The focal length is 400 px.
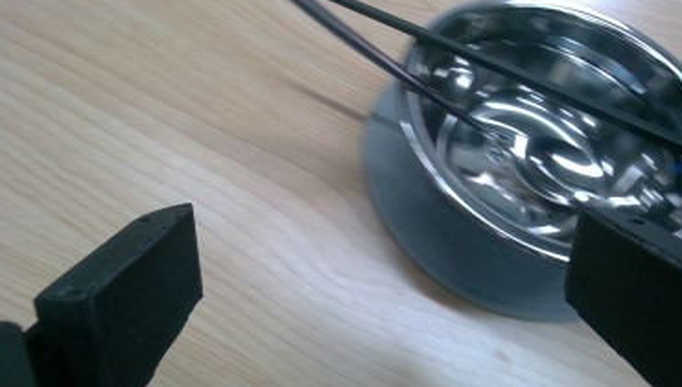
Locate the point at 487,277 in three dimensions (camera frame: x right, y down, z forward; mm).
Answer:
(64, 37, 174)

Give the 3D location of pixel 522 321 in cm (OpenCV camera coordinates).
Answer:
(7.7, 5.5, 16.9)

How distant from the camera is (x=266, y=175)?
19.5 centimetres

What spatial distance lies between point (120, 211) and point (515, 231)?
0.544 feet

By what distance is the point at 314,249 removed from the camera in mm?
179

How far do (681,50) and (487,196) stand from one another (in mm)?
190

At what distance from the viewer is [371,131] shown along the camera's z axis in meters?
0.207

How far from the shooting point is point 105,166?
19.2 centimetres

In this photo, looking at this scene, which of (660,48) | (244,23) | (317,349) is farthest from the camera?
(244,23)

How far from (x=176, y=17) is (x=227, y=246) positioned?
15.4 centimetres

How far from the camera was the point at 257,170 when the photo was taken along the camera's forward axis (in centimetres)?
19.6

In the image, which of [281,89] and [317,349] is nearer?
[317,349]

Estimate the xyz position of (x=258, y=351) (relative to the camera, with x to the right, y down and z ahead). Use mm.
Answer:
(-32, 62, 158)

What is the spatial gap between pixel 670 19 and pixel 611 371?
0.822ft

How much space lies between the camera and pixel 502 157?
0.631 ft

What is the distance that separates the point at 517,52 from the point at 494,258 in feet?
0.350

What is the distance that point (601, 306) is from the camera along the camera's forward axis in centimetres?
8.3

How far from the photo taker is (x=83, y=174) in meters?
0.190

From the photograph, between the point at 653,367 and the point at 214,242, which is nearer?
the point at 653,367

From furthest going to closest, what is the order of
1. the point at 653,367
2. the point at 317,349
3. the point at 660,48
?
the point at 660,48 → the point at 317,349 → the point at 653,367

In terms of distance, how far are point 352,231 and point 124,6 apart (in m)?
0.200

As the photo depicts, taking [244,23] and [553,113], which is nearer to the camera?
[553,113]

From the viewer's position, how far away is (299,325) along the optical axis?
0.163 m
